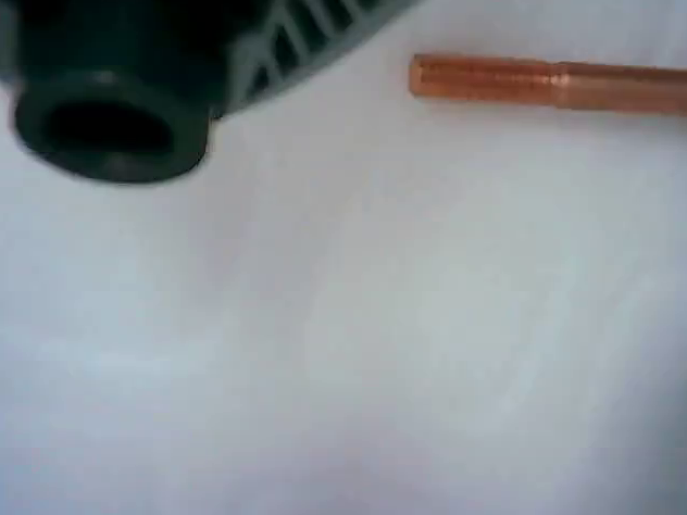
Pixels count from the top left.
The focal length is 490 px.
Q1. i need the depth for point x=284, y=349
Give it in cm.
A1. 22.3 centimeters

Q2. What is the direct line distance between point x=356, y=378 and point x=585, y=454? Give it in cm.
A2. 9.6 centimeters

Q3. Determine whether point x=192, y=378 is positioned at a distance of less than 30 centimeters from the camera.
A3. yes

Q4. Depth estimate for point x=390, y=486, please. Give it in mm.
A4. 203 millimeters

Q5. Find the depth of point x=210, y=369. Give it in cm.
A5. 22.3 centimeters

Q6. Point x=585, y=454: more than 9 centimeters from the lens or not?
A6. yes

